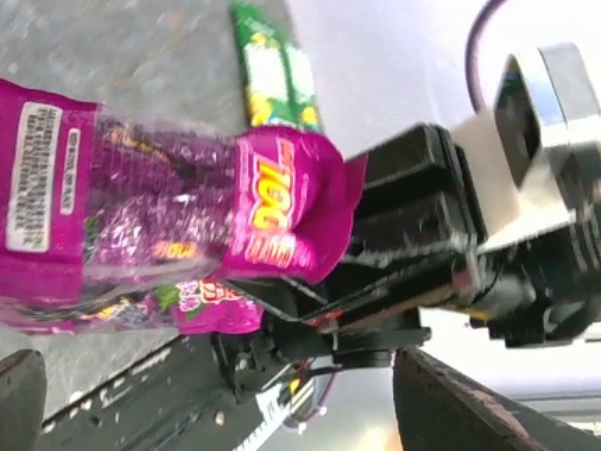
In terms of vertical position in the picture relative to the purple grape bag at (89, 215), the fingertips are further down.
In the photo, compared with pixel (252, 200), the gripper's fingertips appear lower.
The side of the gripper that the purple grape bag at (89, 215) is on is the left.
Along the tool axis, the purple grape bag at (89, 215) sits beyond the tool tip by 6.1 cm.
